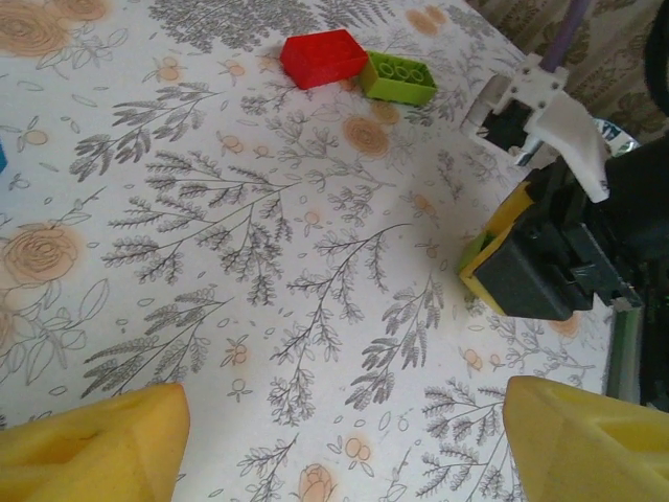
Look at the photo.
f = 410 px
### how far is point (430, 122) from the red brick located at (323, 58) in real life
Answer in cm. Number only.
11.4

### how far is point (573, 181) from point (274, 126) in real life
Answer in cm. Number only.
18.4

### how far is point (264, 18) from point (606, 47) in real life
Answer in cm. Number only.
44.4

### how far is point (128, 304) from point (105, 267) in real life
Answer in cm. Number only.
2.1

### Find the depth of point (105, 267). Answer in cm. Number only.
18.8

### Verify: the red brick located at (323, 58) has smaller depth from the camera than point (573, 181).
no

